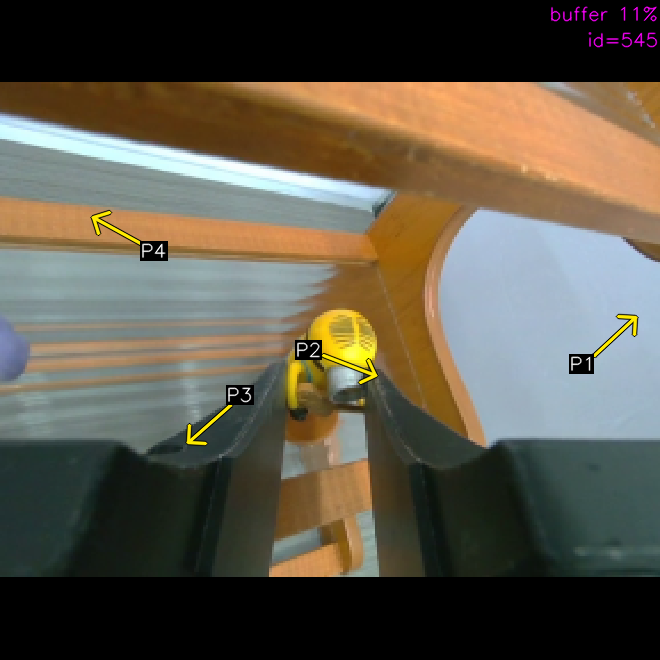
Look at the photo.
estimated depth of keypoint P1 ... 30.4 centimetres
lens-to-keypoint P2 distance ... 13.0 centimetres
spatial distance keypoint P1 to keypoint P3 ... 34.6 centimetres
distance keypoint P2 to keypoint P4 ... 13.2 centimetres
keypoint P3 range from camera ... 7.8 centimetres
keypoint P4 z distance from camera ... 16.4 centimetres
